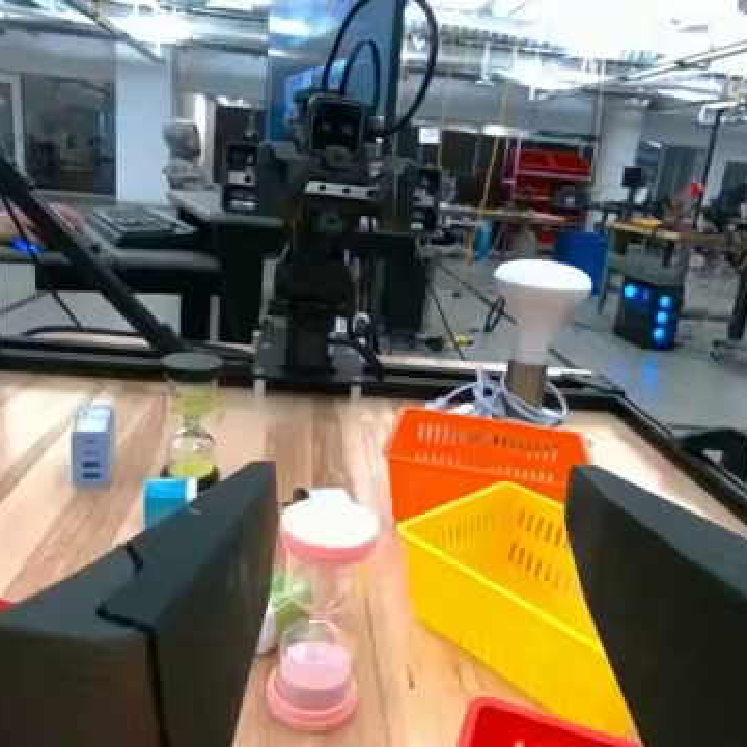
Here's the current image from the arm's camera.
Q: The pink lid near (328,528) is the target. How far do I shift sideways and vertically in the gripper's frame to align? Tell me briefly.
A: Go 1.0in left and 4.3in down.
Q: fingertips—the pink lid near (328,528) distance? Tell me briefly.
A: I'd put it at 7.7in.
